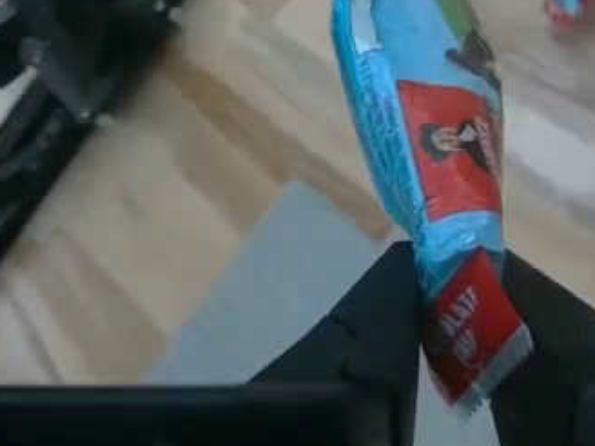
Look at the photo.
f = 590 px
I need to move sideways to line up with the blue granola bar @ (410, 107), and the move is 0.3 inches left.
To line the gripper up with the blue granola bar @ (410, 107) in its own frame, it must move 1.2 inches up.
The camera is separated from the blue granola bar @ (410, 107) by 3.6 inches.
